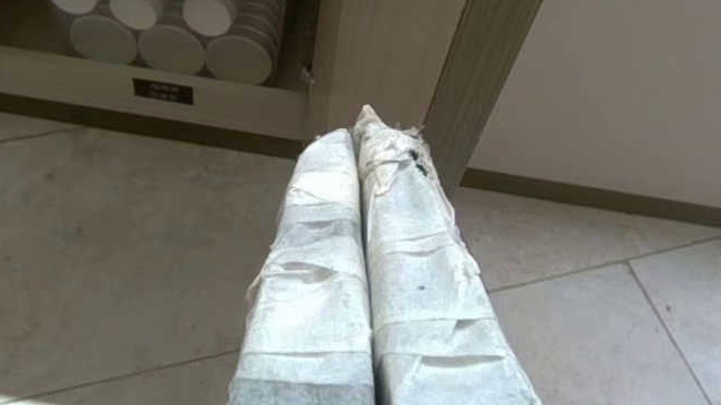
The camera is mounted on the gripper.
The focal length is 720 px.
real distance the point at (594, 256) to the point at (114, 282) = 582 millimeters
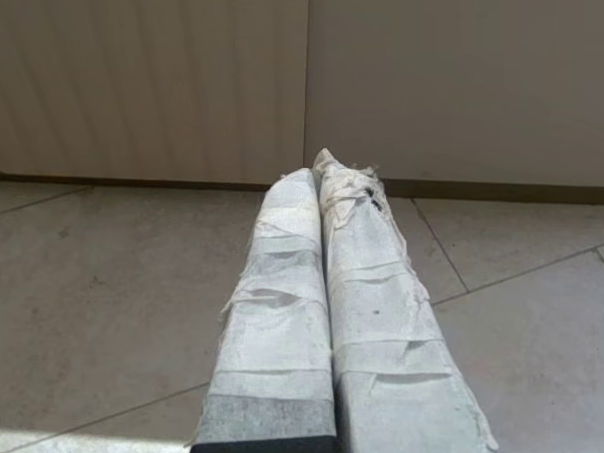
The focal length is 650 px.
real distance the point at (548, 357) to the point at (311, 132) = 397 millimeters
